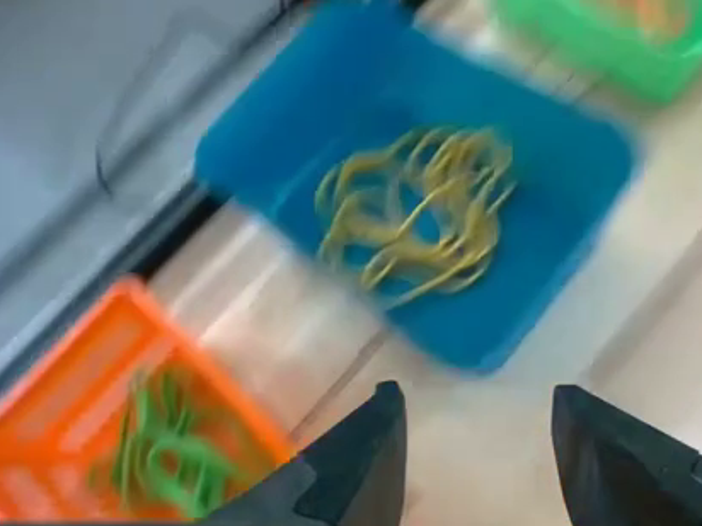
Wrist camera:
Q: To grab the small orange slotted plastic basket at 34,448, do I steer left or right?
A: Left
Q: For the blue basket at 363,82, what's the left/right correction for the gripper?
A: 5.1 centimetres left
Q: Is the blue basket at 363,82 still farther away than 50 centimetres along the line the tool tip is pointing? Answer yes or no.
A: No
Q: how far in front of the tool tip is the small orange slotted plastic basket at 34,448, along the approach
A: 13.8 centimetres
